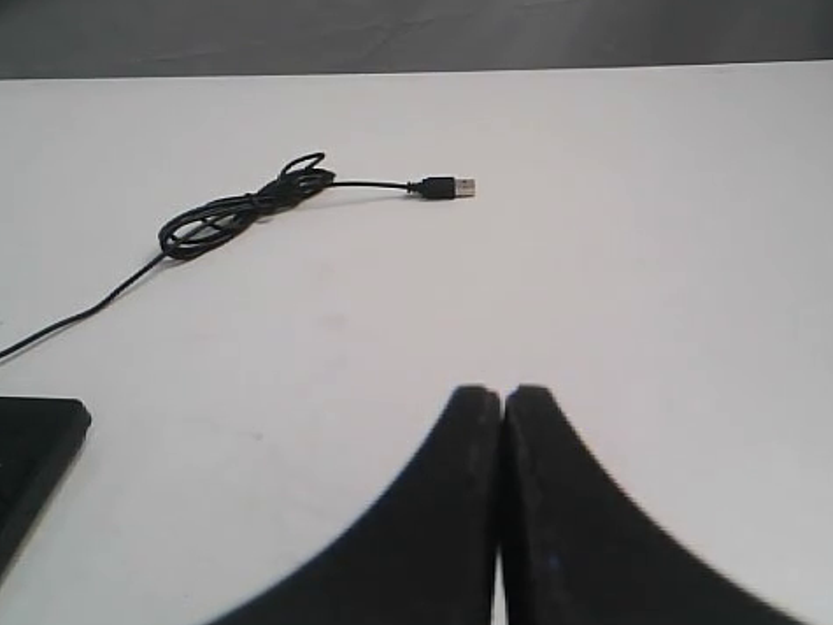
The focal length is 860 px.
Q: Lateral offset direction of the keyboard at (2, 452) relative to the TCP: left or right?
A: That's left.
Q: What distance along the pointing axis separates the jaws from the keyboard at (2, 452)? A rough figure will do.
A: About 18 centimeters along the axis.
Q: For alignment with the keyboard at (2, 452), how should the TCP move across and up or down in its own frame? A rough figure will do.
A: You'd move 18 centimeters to the left and 11 centimeters down.
